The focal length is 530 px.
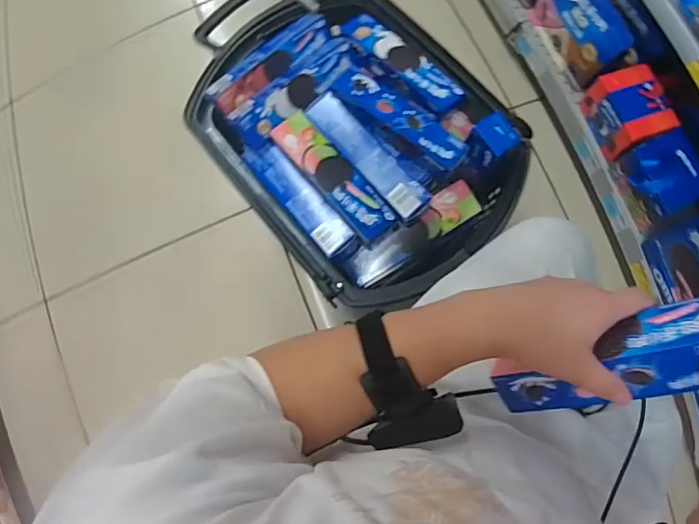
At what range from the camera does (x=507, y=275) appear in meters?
0.598

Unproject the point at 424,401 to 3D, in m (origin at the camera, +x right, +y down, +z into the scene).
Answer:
(0.056, 0.104, 0.383)

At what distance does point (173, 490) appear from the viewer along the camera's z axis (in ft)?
0.632

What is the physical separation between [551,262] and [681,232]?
457mm

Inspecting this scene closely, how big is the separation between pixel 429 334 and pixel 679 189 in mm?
782

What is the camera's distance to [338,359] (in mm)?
391

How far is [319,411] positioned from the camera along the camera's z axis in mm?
370

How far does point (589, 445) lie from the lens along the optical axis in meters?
0.534

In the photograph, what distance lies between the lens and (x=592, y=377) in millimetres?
359

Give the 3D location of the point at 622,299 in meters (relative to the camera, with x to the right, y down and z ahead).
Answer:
(0.208, 0.028, 0.364)

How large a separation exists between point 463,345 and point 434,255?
400 millimetres

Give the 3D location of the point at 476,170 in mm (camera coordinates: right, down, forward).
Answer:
(190, -138, 769)

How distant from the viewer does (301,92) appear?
748 mm

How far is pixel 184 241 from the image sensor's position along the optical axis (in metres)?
1.250

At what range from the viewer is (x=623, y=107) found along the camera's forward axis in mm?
899

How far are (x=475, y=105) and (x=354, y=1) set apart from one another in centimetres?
27.4
